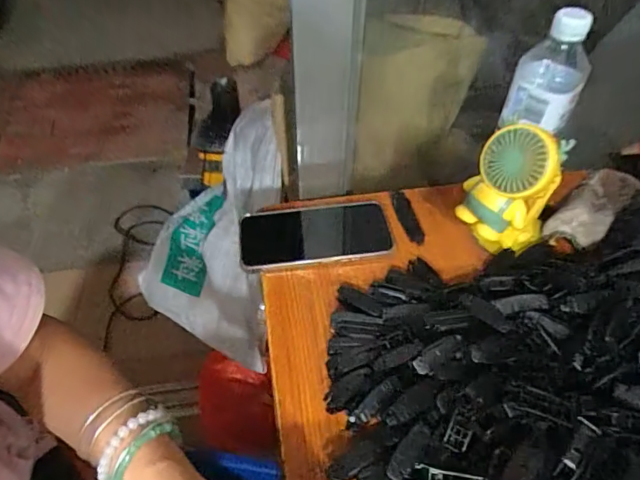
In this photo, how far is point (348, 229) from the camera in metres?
0.54

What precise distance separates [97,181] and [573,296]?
4.778ft

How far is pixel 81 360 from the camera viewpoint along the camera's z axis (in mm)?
356

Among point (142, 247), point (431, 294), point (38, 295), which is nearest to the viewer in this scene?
point (38, 295)

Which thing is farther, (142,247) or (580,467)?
(142,247)

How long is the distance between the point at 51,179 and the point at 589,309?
1.59 metres

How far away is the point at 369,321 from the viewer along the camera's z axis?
428 mm

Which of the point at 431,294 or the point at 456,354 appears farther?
the point at 431,294

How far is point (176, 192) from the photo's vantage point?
1356mm

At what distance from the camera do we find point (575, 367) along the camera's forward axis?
0.35 m

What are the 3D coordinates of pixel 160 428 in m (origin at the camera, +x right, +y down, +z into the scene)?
(-0.115, 0.136, 0.331)

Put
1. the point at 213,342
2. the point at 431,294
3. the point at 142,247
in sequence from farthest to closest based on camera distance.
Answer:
the point at 142,247
the point at 213,342
the point at 431,294

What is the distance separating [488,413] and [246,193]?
21.84 inches

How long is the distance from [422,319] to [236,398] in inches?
23.10

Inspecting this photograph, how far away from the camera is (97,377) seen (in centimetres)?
35.9

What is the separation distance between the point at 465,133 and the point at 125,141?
1.13 m

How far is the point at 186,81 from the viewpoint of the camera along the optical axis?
182.9 cm

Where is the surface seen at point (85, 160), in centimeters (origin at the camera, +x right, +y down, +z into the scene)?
(-79.4, -27.0, 153.9)

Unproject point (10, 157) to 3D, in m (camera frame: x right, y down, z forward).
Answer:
(-1.062, -0.284, 1.556)

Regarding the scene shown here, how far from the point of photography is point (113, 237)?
1.32 meters

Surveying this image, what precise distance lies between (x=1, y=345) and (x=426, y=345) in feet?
1.04

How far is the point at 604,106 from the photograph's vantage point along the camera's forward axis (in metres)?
0.93

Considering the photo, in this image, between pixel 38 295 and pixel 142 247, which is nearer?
pixel 38 295
